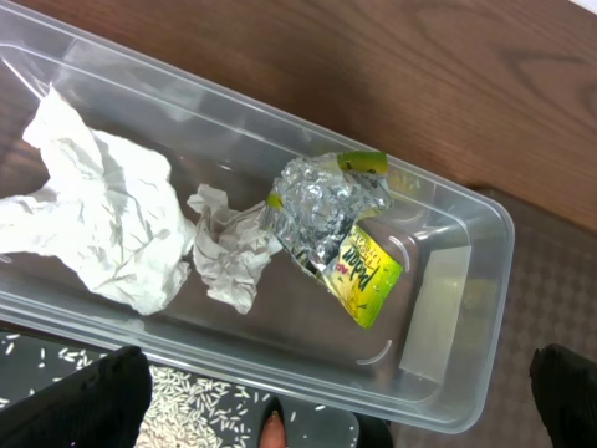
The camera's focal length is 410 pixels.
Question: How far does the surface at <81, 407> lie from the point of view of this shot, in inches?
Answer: 3.1 inches

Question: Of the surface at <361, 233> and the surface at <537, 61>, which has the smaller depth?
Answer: The surface at <361, 233>

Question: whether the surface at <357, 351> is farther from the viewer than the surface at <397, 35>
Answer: No

